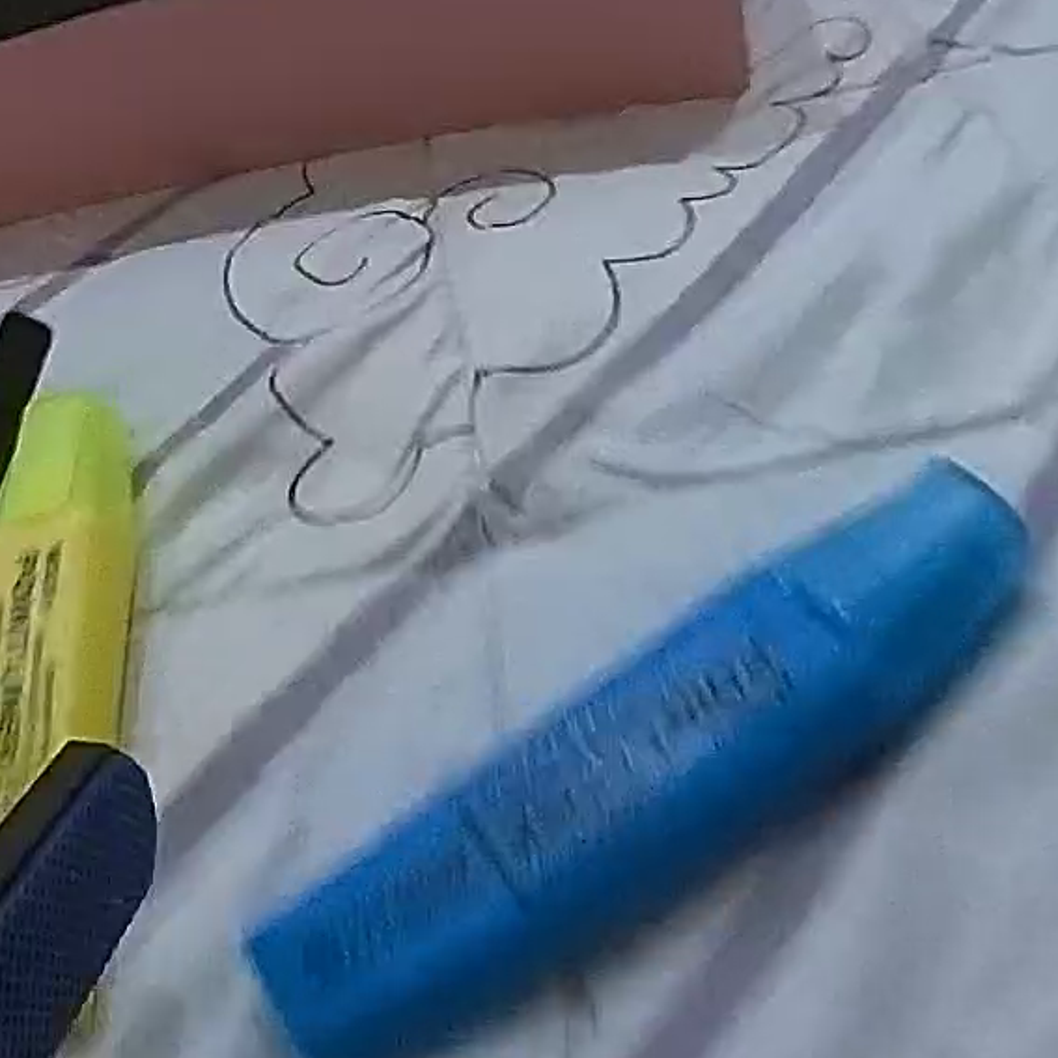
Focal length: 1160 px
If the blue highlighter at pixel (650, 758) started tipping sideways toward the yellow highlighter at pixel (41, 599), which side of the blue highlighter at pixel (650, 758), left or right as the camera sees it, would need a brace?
left
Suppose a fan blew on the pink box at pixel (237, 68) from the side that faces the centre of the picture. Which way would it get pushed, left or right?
left
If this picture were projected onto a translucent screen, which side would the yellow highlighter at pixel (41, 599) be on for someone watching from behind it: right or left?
right
